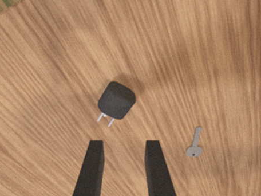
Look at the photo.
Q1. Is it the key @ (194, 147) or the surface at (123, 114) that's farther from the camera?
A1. The key @ (194, 147).

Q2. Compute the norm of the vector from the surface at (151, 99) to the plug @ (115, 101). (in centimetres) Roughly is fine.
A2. 5 cm.

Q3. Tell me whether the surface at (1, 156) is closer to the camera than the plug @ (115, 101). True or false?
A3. False.

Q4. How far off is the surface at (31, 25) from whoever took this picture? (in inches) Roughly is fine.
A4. 5 in.

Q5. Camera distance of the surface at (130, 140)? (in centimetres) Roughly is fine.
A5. 21 cm.

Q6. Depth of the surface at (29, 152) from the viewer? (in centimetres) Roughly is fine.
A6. 22 cm.

